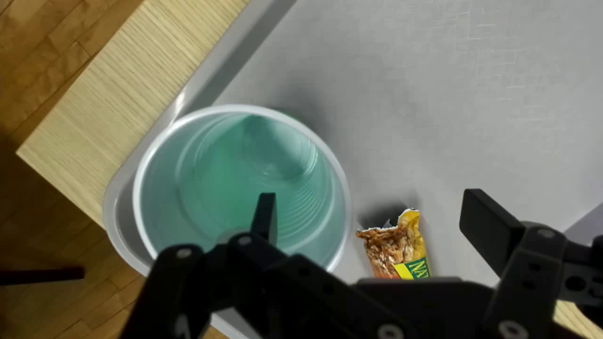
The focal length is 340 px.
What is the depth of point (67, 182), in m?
0.28
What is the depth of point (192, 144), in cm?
17.0
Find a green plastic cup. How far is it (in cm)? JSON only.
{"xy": [237, 151], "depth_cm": 25.0}
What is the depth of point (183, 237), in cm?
16.6
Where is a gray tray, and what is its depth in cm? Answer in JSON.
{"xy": [443, 88], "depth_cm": 24.2}
